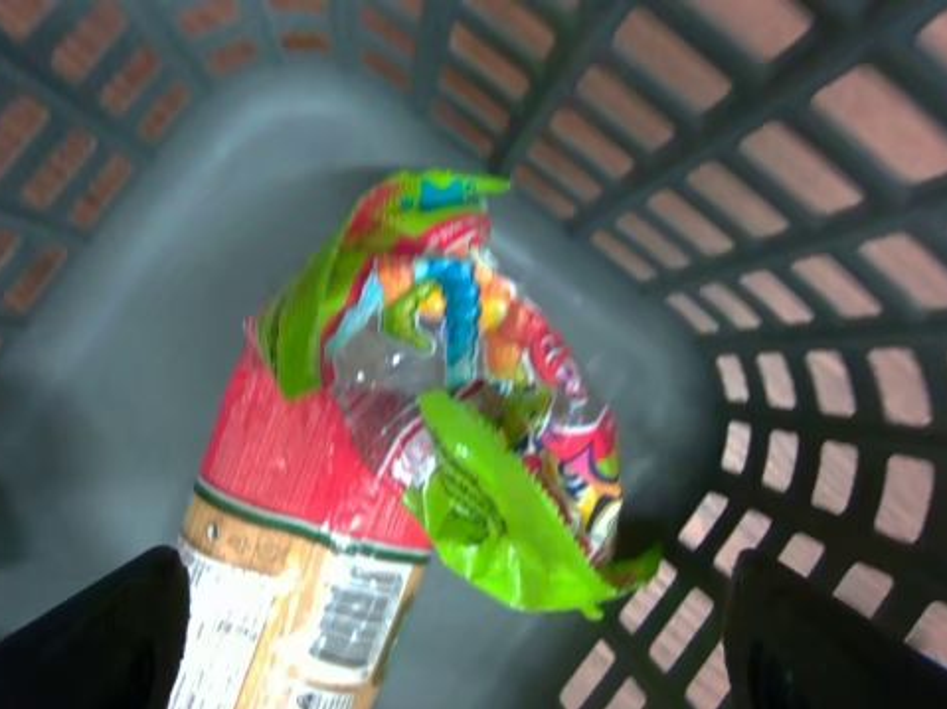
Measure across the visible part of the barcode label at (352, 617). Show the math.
Physical size ≈ 2.5 cm
Edges: (324, 609), (391, 629)
Size in the image = √((391 - 324)² + (629 - 609)²) = 70 px
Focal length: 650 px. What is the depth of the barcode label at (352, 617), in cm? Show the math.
Distance from the camera = focal length × physical size / size in the image = 650 × 2.5 / 70 = 23.2 cm
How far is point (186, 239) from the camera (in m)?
0.24
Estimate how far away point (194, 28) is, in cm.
18.4
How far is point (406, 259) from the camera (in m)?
0.15
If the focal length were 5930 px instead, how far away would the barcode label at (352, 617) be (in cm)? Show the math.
Distance from the camera = focal length × physical size / size in the image = 5930 × 2.5 / 70 = 211.8 cm
